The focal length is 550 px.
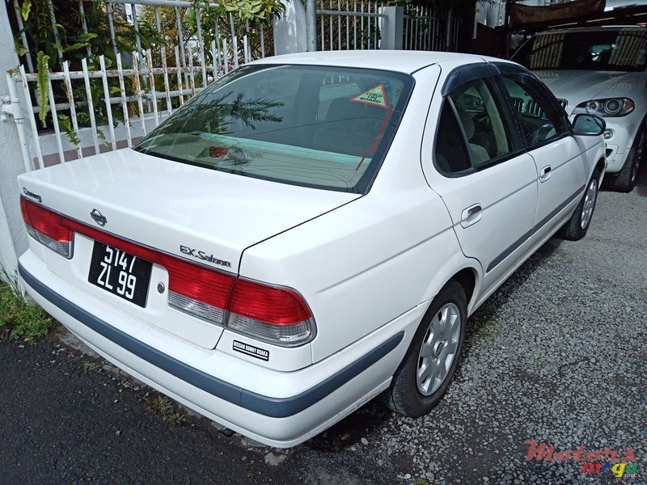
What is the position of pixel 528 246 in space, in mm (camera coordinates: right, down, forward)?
(1286, 23, 3477)

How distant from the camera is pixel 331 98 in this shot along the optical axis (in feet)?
8.68

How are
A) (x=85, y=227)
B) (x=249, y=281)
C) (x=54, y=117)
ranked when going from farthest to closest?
(x=54, y=117) > (x=85, y=227) > (x=249, y=281)

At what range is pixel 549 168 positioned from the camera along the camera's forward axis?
3426mm

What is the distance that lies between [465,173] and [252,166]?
99cm

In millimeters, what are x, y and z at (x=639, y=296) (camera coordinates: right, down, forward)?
(2187, 372, 3838)

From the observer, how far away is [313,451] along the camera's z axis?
2459mm

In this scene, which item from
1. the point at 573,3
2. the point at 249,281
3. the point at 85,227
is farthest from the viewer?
the point at 573,3

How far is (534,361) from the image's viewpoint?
10.2ft

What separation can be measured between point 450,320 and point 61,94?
326 centimetres

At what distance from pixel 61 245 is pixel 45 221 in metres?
0.15

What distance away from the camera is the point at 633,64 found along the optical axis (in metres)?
6.64

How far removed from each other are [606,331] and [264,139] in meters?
2.41

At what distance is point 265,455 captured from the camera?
96.3 inches

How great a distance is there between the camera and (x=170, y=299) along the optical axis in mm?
1983

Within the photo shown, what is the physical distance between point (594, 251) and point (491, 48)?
254 inches

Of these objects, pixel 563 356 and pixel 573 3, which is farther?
pixel 573 3

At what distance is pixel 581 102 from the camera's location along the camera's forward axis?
6.12 m

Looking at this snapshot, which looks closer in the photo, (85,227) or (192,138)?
(85,227)

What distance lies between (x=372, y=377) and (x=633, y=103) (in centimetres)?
540

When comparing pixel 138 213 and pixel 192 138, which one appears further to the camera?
pixel 192 138

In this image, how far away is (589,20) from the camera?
27.3ft

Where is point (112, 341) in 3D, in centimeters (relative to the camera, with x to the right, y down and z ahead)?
(-83, 39, 217)
